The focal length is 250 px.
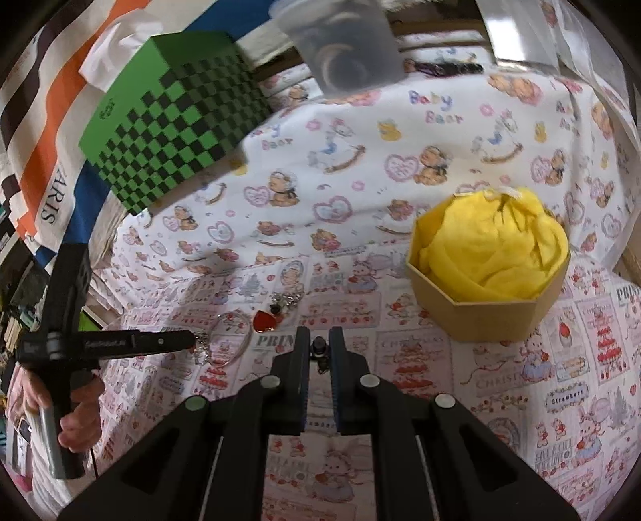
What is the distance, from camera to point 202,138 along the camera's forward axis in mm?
159

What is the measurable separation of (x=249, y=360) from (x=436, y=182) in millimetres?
224

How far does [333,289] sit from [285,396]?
154mm

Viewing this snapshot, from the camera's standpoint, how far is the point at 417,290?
16.3 centimetres

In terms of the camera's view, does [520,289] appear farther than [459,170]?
No

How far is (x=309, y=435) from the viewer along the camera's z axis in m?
0.138

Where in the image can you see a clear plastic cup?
(345,48)

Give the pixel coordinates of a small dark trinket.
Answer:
(319, 346)

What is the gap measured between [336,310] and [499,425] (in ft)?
0.510

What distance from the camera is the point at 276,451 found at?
0.441 ft

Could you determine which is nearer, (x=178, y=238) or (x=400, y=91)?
(x=400, y=91)

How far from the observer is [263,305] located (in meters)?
0.247

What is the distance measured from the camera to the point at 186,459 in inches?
1.55

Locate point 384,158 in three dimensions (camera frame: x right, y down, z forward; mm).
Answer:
(52, -88, 176)

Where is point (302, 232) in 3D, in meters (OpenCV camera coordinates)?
(-0.017, -0.039, 0.249)

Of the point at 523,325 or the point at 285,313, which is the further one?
the point at 285,313

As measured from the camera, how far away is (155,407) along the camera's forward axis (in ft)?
0.637

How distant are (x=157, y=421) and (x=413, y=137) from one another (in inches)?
13.79

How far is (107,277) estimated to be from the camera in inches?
16.87
